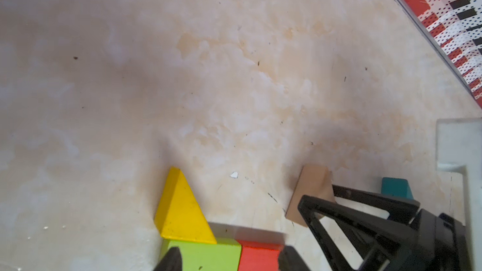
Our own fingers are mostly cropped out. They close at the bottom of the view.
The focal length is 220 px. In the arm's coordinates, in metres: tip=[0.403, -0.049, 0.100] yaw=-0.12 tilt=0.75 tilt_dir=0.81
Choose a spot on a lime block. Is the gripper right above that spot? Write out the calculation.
Lime block: at (207, 263)
Where the gripper would land: (188, 225)
Offset right in the image: about 0.021 m
Offset up in the image: about -0.032 m
Image right, in the arm's axes = (cos(yaw), sin(yaw)) = (cos(-0.12), sin(-0.12)) = (0.993, -0.120)
Image up, in the arm's axes = (-sin(yaw), cos(yaw)) = (0.120, 0.993)
Move = offset right * image right + offset up * image up = 0.021 * (0.993, -0.120) + (-0.032) * (0.120, 0.993) = (0.017, -0.034) m
New position = tip + move = (0.403, -0.049) + (0.017, -0.034) = (0.420, -0.083) m
Length of the move = sqrt(0.017^2 + (-0.034)^2) = 0.038 m
Lined up (within 0.02 m)? 0.038 >= 0.02, so no
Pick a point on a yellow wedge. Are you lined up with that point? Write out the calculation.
Yellow wedge: at (184, 210)
Where the gripper would land: (188, 225)
Offset right in the image: about -0.003 m
Offset up in the image: about 0.010 m
Image right, in the arm's axes = (cos(yaw), sin(yaw)) = (cos(-0.12), sin(-0.12)) = (0.993, -0.120)
Image up, in the arm's axes = (-sin(yaw), cos(yaw)) = (0.120, 0.993)
Move = offset right * image right + offset up * image up = -0.003 * (0.993, -0.120) + 0.010 * (0.120, 0.993) = (-0.002, 0.010) m
New position = tip + move = (0.403, -0.049) + (-0.002, 0.010) = (0.401, -0.039) m
Length of the move = sqrt((-0.002)^2 + 0.010^2) = 0.010 m
Lined up (within 0.02 m)? 0.010 < 0.02, so yes
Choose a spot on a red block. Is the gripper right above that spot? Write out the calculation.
Red block: at (257, 265)
Where the gripper would land: (188, 225)
Offset right in the image: about 0.066 m
Offset up in the image: about -0.042 m
Image right, in the arm's axes = (cos(yaw), sin(yaw)) = (cos(-0.12), sin(-0.12)) = (0.993, -0.120)
Image up, in the arm's axes = (-sin(yaw), cos(yaw)) = (0.120, 0.993)
Move = offset right * image right + offset up * image up = 0.066 * (0.993, -0.120) + (-0.042) * (0.120, 0.993) = (0.060, -0.050) m
New position = tip + move = (0.403, -0.049) + (0.060, -0.050) = (0.463, -0.099) m
Length of the move = sqrt(0.060^2 + (-0.050)^2) = 0.078 m
Lined up (within 0.02 m)? 0.078 >= 0.02, so no
